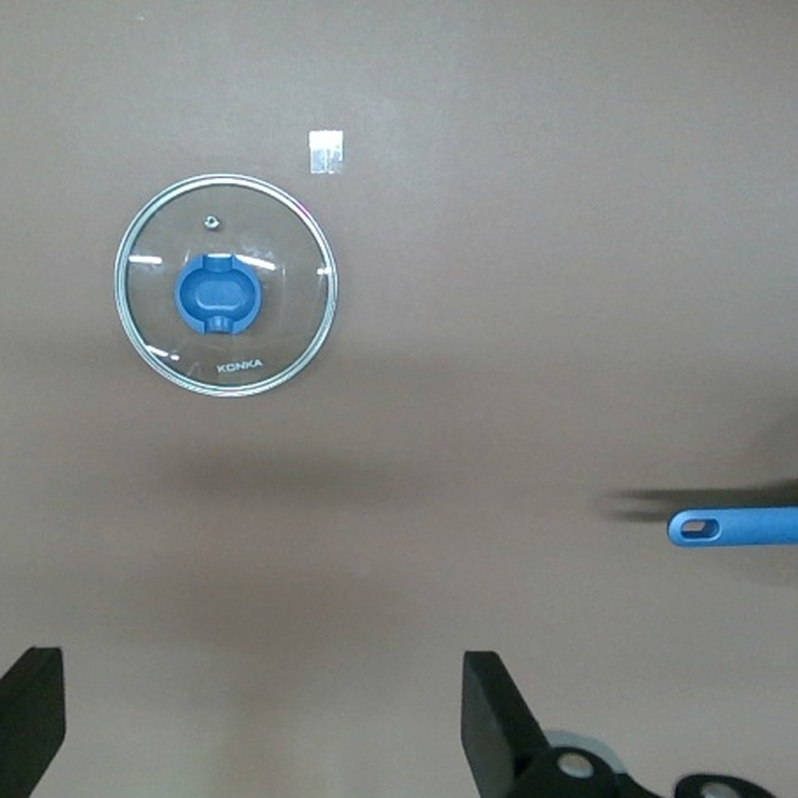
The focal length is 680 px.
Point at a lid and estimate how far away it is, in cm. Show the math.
Pixel: (226, 285)
Edges: (116, 285), (336, 285)
Span in pixels = 336 − 116 = 220 px
Real span ≈ 16.9 cm
Depth = focal length × real span ÷ span in pixels = 680 × 16.9 ÷ 220 = 52.2 cm
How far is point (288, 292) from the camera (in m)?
0.527
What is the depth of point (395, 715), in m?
0.631
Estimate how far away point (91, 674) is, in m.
0.613
